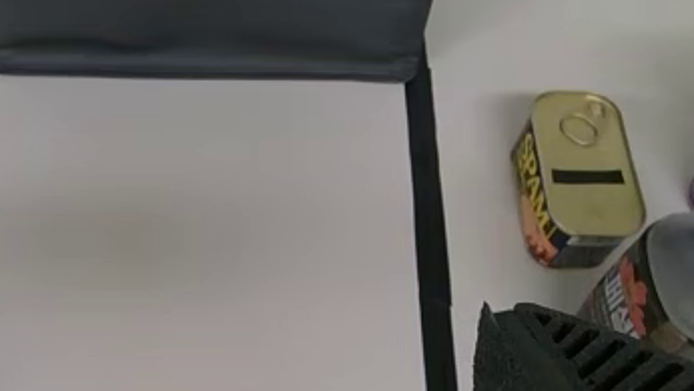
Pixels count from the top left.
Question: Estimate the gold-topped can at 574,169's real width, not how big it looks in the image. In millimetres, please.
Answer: ~65 mm.

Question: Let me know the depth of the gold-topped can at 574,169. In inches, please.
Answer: ~18.4 in.

